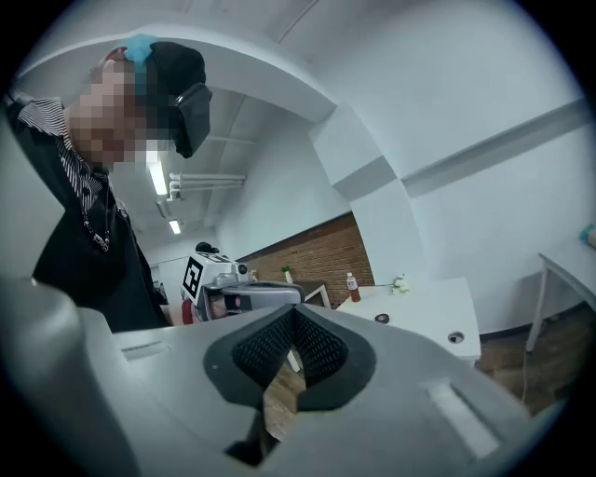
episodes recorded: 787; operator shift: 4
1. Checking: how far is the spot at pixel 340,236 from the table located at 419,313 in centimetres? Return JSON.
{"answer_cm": 77.7}
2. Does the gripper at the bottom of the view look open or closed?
Partly open, with its tips close together
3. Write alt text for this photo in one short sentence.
Fisheye view past a gripper of a person in dark clothes standing in a white-walled room with white tables.
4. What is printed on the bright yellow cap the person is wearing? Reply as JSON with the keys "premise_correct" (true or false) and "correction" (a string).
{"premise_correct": false, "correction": "The person's headwear isn't bright yellow; it is dark, with a light blue patch on top."}
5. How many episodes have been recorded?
787 episodes
